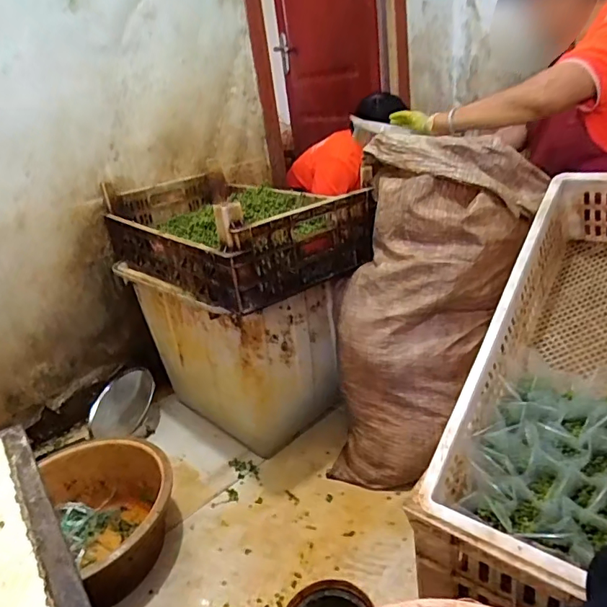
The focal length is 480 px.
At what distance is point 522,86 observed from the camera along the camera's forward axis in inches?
38.38

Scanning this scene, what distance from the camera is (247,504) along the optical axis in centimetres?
105.2

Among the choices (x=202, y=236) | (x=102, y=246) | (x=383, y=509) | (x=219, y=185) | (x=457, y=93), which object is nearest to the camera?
(x=383, y=509)

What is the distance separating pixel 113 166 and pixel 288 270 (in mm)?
660

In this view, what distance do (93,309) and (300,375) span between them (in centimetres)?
63.0

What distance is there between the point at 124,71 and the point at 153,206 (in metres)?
0.346

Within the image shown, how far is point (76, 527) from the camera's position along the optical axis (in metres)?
0.995

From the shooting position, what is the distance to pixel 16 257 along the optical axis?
116.8 centimetres

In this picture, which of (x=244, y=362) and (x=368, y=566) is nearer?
(x=368, y=566)

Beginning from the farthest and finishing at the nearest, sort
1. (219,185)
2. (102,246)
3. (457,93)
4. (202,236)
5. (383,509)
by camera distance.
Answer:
(457,93) > (219,185) > (102,246) > (202,236) > (383,509)

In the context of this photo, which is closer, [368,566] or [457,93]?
[368,566]

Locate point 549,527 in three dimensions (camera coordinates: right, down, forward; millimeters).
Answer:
(301, 273, 587)

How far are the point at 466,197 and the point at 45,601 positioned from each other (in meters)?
0.839

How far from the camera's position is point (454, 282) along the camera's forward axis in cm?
87.6

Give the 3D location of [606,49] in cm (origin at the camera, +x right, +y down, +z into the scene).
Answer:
(63.9, -53.6, 101.3)

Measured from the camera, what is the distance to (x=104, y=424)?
131.8cm

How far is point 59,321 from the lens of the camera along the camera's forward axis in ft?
4.187

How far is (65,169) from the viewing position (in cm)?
117.6

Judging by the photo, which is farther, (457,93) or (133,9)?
(457,93)

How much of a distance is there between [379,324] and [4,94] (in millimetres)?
952

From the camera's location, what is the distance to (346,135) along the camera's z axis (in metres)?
1.792

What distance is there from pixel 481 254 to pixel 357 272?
244 millimetres

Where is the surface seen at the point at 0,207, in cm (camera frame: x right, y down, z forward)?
(-70.5, -22.4, 111.9)
